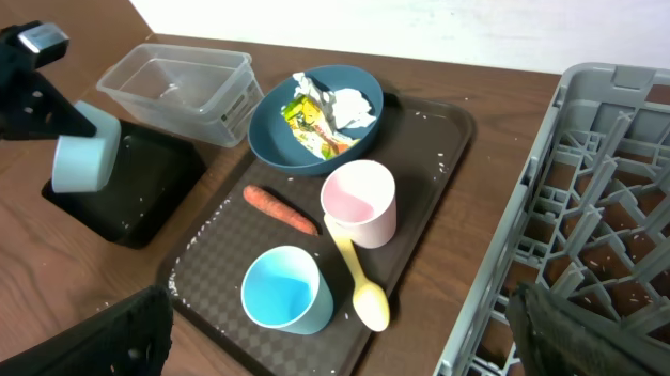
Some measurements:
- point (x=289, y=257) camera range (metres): 0.34
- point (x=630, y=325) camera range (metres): 0.28
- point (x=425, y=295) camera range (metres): 0.36
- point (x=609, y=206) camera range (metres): 0.34
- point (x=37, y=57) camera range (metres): 0.37
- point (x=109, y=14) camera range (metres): 0.86
